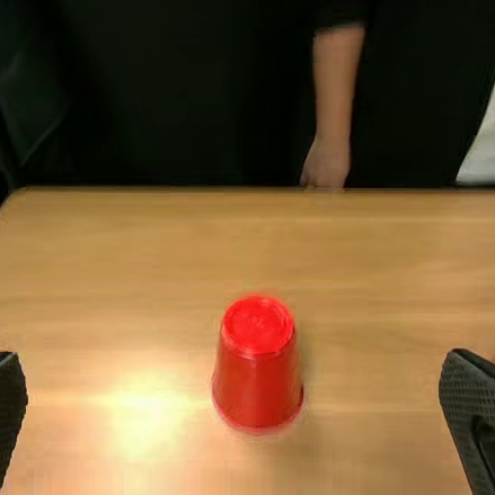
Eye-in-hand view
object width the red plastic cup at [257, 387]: 0.071 m
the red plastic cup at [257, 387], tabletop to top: 0.111 m
